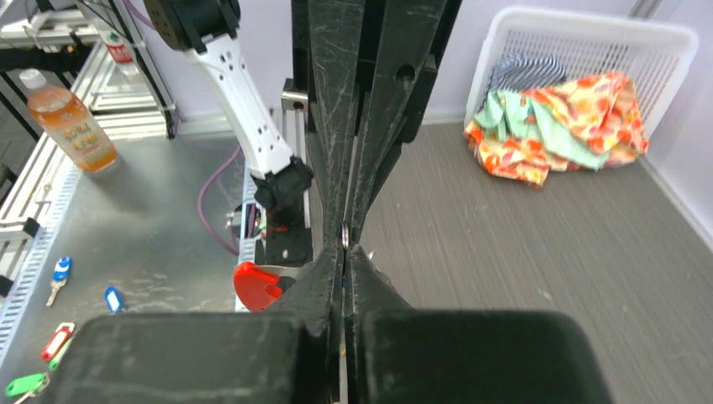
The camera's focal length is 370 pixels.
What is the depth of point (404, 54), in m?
0.14
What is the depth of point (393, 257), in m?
0.63
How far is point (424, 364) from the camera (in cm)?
3.2
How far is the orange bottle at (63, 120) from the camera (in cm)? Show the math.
Physical size ~ 7.9 cm
Endpoints: (48, 134), (82, 104)
Apparent size = sqrt((82 - 48)**2 + (134 - 104)**2) = 45 px
Distance from the camera = focal length * physical size / apparent size = 370 * 7.9 / 45 = 65.0 cm
